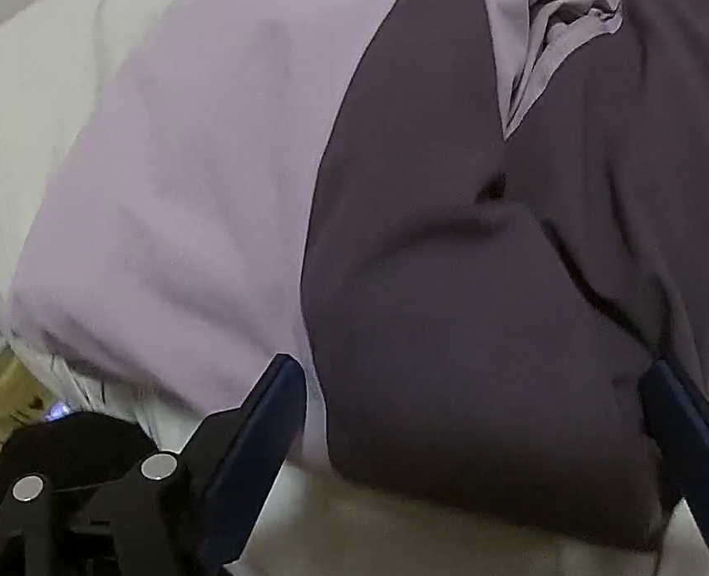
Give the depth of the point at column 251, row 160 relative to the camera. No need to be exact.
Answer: 12 centimetres
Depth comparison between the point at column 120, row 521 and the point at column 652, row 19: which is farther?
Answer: the point at column 652, row 19
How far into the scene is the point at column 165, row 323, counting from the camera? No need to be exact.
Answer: 12 centimetres
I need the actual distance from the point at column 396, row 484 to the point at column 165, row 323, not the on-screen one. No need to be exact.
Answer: 7 centimetres
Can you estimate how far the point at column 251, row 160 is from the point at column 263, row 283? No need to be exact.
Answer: 3 centimetres
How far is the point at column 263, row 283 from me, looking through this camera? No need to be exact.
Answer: 11 centimetres
